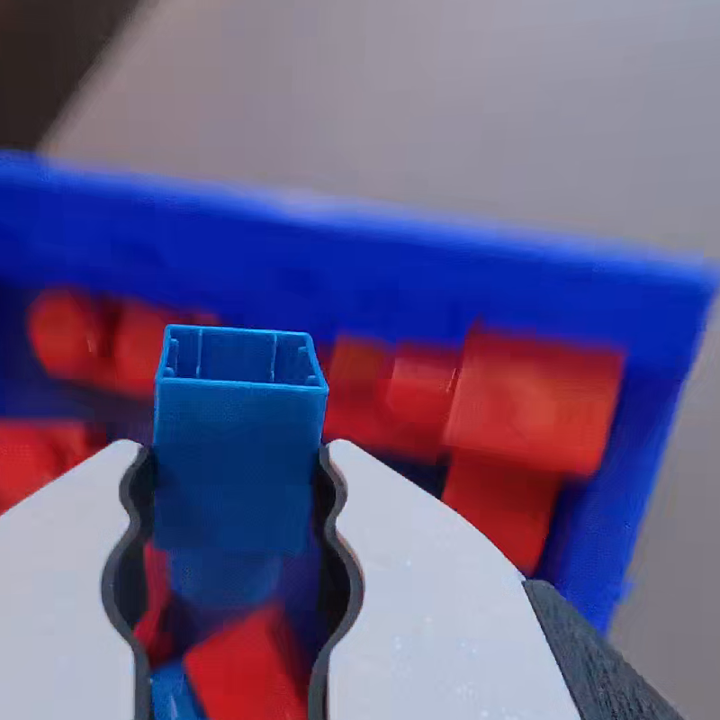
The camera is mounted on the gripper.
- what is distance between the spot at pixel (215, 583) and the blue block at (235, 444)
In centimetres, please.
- Roughly 3.6 cm
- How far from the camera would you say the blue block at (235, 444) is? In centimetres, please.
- Roughly 12.7 cm
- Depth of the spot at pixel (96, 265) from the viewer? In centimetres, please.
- Roughly 22.3 cm
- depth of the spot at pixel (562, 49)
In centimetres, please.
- Roughly 26.3 cm
